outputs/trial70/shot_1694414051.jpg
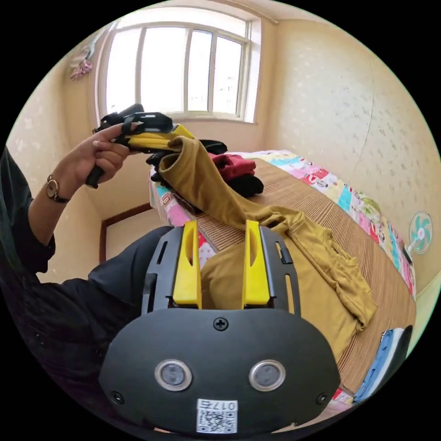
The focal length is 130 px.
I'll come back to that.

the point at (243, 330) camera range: 4.3 centimeters
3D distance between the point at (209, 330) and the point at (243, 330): 1.4 centimeters
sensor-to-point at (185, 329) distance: 4.3 centimeters
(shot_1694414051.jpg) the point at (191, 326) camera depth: 4.4 centimeters
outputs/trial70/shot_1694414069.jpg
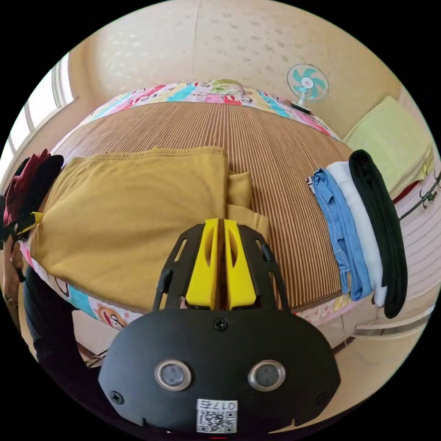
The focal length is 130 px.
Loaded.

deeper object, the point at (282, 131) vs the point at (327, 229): the point at (282, 131)
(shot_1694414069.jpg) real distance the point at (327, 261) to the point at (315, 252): 5.5 centimeters
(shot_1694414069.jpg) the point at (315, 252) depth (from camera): 27.0 centimeters
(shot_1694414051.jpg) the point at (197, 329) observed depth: 4.4 centimeters
